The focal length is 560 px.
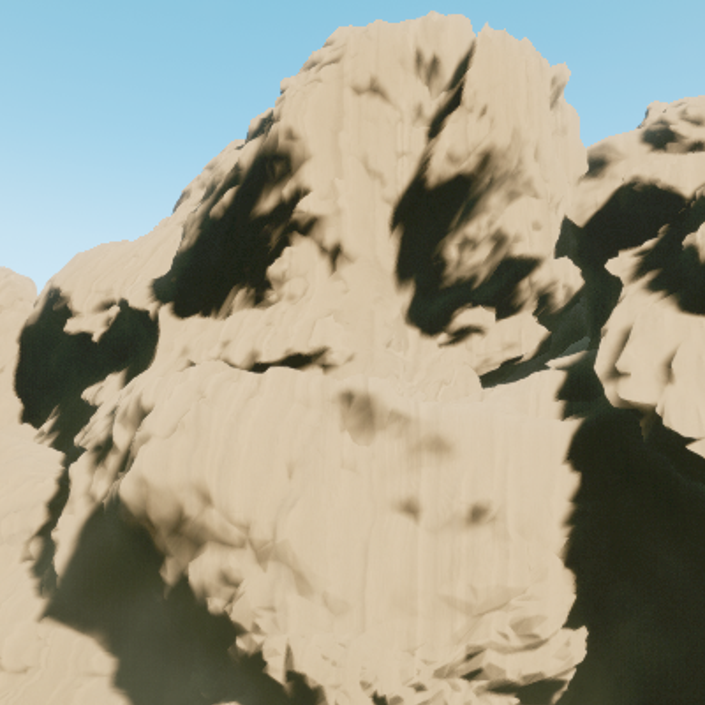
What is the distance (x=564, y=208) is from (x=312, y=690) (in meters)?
38.6

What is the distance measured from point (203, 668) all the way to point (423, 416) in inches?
517

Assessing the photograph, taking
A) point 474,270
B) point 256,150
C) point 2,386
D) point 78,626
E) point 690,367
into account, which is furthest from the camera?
point 2,386

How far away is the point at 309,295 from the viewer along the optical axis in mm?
27918

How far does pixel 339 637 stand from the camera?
21386 mm

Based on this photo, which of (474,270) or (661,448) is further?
(474,270)

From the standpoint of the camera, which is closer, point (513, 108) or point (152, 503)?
point (152, 503)

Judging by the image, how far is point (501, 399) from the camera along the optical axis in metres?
25.7

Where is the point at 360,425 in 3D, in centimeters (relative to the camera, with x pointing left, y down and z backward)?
(-27, 291, -2374)

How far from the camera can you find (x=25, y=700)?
23.3 m

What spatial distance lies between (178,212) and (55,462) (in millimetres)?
23525

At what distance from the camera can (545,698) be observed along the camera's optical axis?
2162 centimetres

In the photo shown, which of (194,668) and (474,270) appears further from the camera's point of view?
(474,270)

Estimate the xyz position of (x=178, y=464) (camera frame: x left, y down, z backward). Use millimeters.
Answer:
(6869, 4306, -22265)

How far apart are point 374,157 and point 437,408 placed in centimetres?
1386

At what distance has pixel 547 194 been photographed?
117ft

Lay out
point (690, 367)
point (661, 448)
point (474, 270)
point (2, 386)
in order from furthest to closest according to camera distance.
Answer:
1. point (2, 386)
2. point (474, 270)
3. point (690, 367)
4. point (661, 448)

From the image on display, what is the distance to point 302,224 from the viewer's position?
1091 inches

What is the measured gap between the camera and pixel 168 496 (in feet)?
73.4

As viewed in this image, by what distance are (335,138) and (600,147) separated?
28.8 metres

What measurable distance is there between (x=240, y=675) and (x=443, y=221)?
23.7 m

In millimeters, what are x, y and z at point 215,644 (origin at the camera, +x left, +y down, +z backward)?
(5470, 11396, -23154)

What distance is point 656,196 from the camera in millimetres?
37733
